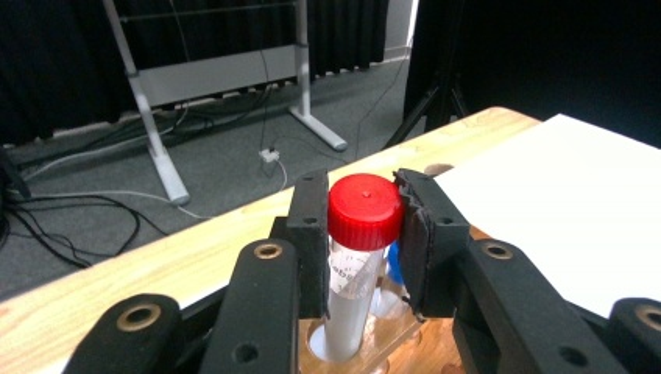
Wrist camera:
How far off is the red cap at (x=364, y=211) from whoever took this picture (centimetres)?
About 8.3cm
Estimate depth: the spot at (x=117, y=271). Answer in centimetres.
About 29.3cm
does the spot at (x=245, y=184) sit closer to the lens than the spot at (x=443, y=270) does
No
Say whether the spot at (x=229, y=24) is located less than 80cm from the camera that shot this.
No
Tell me which of the spot at (x=272, y=276) and the spot at (x=365, y=145) is more distant from the lens.
The spot at (x=365, y=145)
At what distance from the camera does the spot at (x=282, y=103) appear (centimetres)?
About 200.4cm
Quick check: how far is the red cap at (x=364, y=211) from the spot at (x=272, y=276) (centimetres)?
About 3.0cm
